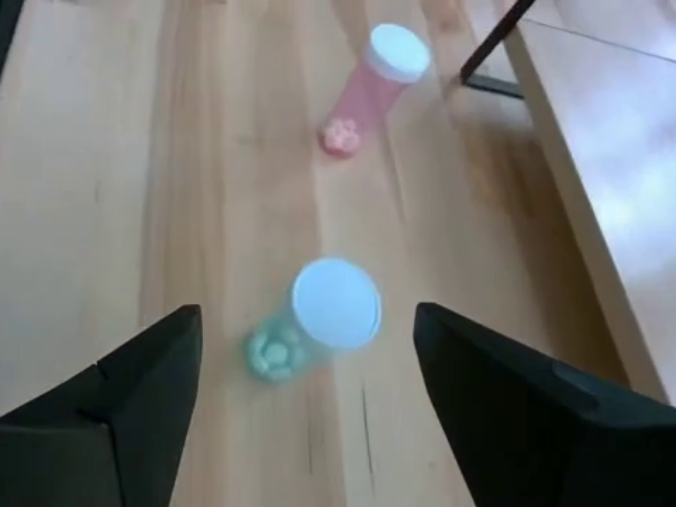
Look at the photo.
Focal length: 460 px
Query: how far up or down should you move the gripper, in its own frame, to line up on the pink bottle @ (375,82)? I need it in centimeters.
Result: up 5.4 centimeters
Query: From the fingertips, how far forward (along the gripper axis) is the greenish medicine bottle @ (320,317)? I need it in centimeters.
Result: 0.9 centimeters
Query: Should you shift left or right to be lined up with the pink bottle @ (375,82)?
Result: right
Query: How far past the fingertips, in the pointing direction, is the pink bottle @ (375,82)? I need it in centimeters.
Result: 9.9 centimeters
